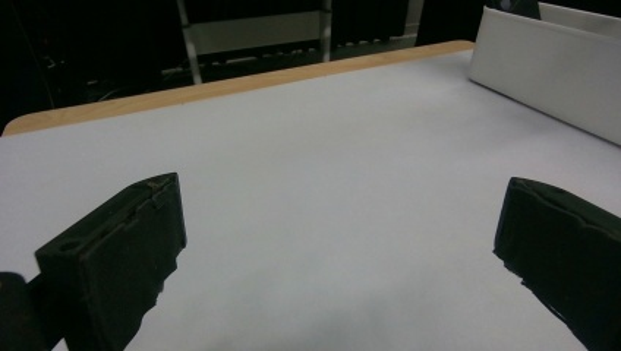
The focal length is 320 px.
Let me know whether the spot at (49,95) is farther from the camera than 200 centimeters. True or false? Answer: False.
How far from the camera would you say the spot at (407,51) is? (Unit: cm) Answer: It's 60.3 centimeters away.
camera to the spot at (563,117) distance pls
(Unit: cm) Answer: 36.2 centimeters, roughly.
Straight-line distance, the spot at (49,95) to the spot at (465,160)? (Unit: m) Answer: They're about 1.418 meters apart.
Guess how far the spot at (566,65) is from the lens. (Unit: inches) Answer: It's 13.4 inches away.
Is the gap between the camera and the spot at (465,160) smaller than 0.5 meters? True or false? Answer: True.
